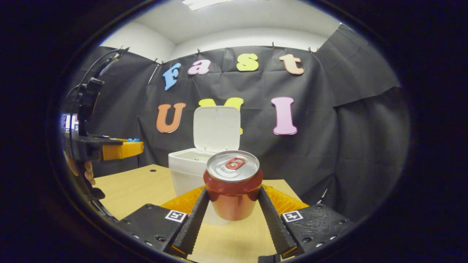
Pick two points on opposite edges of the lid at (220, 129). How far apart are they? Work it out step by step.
Actual size: about 19.2 cm
Opposite edges: (193, 129), (240, 129)
Size in the image = 240 - 193 = 47 px
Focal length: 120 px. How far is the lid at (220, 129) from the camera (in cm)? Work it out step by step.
Distance from the camera = focal length * actual size / size in the image = 120 * 19.2 / 47 = 49.0 cm
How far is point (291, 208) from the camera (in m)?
0.075
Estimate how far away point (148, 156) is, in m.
0.933
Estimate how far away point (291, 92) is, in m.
0.735
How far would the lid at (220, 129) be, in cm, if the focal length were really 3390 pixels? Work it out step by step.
Distance from the camera = focal length * actual size / size in the image = 3390 * 19.2 / 47 = 1384.9 cm
